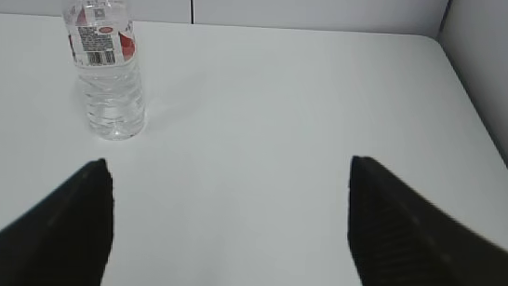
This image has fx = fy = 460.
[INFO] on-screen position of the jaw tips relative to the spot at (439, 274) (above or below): Above.
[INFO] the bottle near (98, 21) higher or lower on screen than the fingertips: Higher.
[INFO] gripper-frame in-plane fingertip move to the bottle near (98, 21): Left by 11.8 cm and down by 4.4 cm.
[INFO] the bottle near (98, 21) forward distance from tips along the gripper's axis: 32.6 cm.
